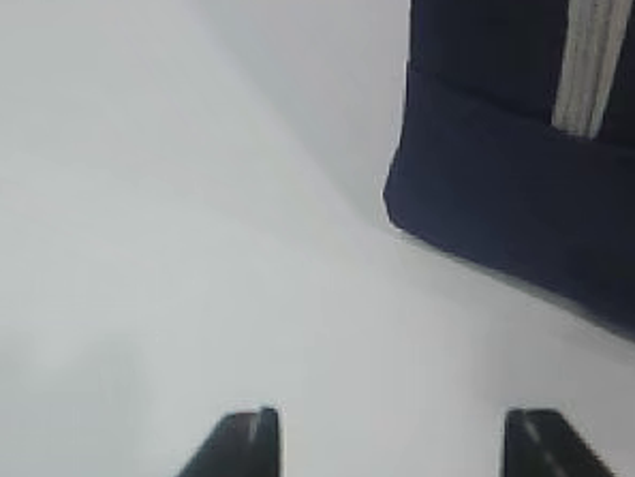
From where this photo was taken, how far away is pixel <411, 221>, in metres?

About 0.354 metres from the camera.

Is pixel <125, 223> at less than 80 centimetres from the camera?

Yes

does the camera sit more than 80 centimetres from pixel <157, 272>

No

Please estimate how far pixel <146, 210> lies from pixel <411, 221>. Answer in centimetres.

Around 10.4 centimetres.

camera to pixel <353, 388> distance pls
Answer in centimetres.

I'd say 34.9 centimetres.

